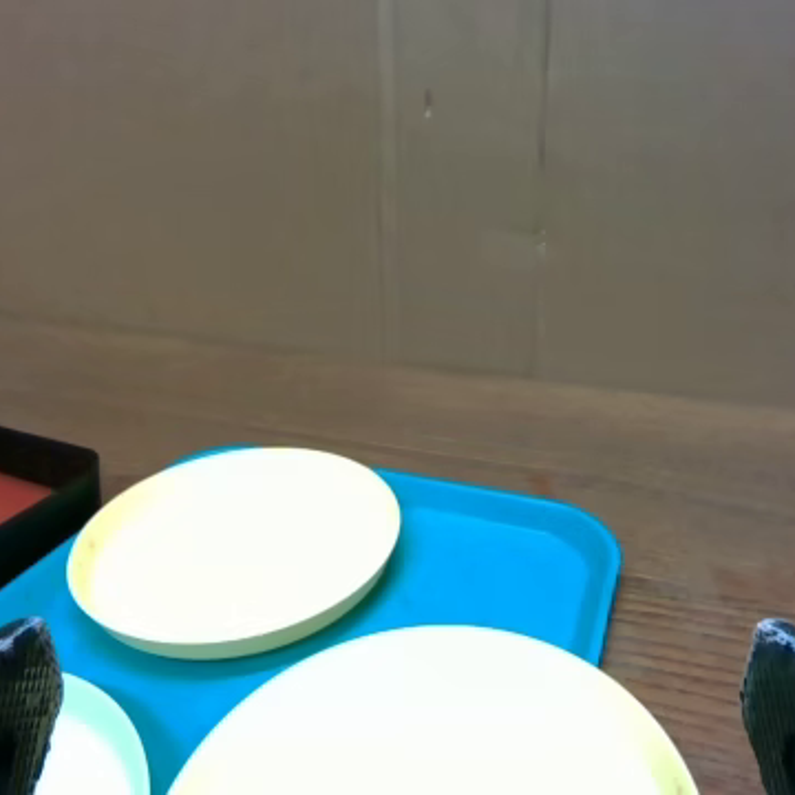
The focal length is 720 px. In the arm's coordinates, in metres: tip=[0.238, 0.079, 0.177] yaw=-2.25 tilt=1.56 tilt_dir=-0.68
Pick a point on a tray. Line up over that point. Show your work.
Tray: at (504, 562)
Where the gripper would land: below the image
Offset right in the image ≈ 0.049 m
Offset up in the image ≈ 0.249 m
Image right, in the arm's axes = (cos(yaw), sin(yaw)) = (cos(-2.25), sin(-2.25)) = (-0.628, -0.778)
Image up, in the arm's axes = (-sin(yaw), cos(yaw)) = (0.778, -0.628)
Move = offset right · image right + offset up · image up = 0.049 · (-0.628, -0.778) + 0.249 · (0.778, -0.628) = (0.163, -0.194) m
Target = tip + move = (0.238, 0.079) + (0.163, -0.194) = (0.401, -0.115) m
Distance to move = √(0.163² + (-0.194)²) = 0.253 m
Lined up already (within 0.02 m)? 0.253 ≥ 0.02, so no
